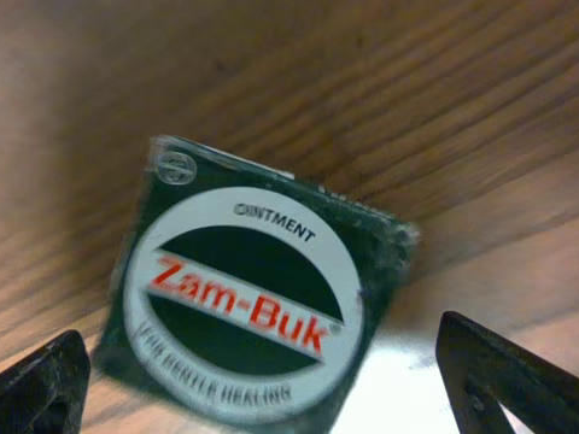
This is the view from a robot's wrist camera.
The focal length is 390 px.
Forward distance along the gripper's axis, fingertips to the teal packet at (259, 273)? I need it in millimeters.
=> Around 8 millimeters
